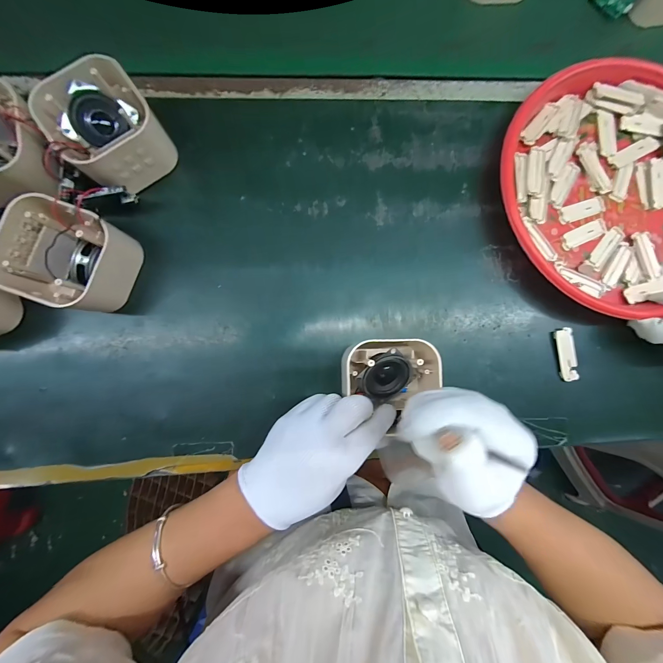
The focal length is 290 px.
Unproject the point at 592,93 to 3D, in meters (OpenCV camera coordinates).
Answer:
(0.309, -0.282, 0.349)

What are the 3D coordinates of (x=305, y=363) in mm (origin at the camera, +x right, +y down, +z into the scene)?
(-29, 35, 326)

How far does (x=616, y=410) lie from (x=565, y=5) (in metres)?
0.52

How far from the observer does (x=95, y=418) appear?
0.996 ft

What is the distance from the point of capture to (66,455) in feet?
0.99

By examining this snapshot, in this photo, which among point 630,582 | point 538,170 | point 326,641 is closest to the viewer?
point 326,641

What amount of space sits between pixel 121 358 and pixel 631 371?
0.57m

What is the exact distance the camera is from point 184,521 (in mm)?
265

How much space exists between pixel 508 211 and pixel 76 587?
53.4 cm

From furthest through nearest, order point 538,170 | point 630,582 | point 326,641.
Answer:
point 538,170, point 630,582, point 326,641

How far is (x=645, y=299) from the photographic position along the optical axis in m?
0.34

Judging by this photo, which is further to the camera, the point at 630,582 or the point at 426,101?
the point at 426,101

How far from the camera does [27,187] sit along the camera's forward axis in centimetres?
27.1

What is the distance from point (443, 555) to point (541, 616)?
6.2 centimetres

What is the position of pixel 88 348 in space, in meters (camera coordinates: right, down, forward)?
(-0.253, 0.018, 0.305)

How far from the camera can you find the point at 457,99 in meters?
0.36

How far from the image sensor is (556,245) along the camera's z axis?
340 mm

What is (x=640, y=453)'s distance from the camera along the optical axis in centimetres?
72.3

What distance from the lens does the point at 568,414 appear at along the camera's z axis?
0.34 meters

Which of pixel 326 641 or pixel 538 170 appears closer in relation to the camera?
pixel 326 641

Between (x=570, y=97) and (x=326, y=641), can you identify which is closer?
(x=326, y=641)

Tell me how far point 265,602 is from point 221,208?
1.140 feet

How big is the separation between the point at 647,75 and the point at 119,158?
583mm
